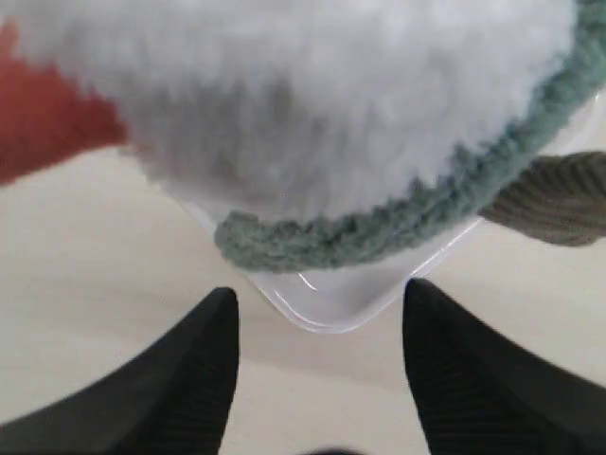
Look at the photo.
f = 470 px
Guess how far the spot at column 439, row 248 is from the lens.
about 9.5 in
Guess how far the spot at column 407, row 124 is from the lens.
about 2.6 in
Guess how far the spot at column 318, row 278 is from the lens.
about 9.4 in
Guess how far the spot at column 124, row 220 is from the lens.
about 9.0 in
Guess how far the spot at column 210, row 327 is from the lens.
about 3.7 in
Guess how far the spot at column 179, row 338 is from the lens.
about 3.5 in
